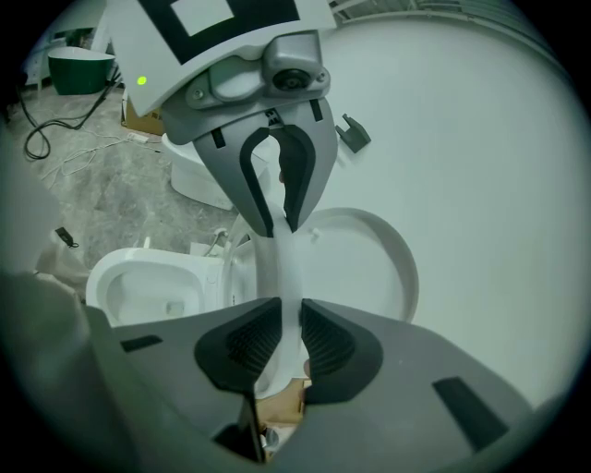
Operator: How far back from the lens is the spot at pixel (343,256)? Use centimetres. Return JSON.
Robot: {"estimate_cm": 29.0}
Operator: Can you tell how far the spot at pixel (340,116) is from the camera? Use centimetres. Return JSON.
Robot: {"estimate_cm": 66.5}
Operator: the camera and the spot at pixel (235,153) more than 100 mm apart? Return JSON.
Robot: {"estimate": false}
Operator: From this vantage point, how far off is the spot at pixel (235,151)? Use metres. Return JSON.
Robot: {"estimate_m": 0.076}
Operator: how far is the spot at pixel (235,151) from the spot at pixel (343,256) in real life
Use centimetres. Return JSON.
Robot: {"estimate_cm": 27.8}
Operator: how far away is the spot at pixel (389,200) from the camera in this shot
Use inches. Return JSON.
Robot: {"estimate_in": 17.3}
